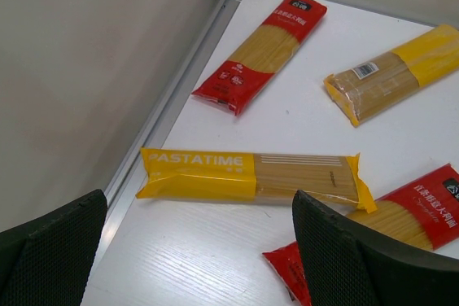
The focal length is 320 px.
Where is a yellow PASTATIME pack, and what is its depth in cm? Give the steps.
Pixel: (251, 177)
Opposite edges: (145, 169), (366, 184)
Size in the image = sqrt((366 - 145)^2 + (184 - 169)^2) = 222 px
True size: about 29.6 cm
Distance from the camera = focal length * true size / size in the image = 320 * 29.6 / 222 = 42.7 cm
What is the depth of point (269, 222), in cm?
43.2
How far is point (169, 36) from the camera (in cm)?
56.6
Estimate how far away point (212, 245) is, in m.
0.420
